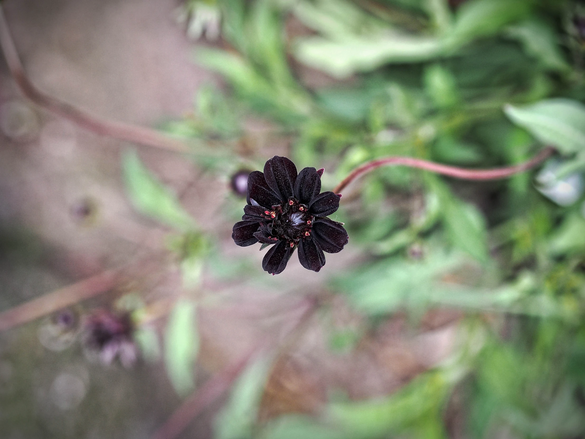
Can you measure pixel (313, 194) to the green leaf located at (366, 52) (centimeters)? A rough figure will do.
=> 16cm
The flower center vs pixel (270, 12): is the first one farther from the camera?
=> no
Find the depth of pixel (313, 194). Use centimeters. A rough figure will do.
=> 20cm
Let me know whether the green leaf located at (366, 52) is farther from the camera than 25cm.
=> yes
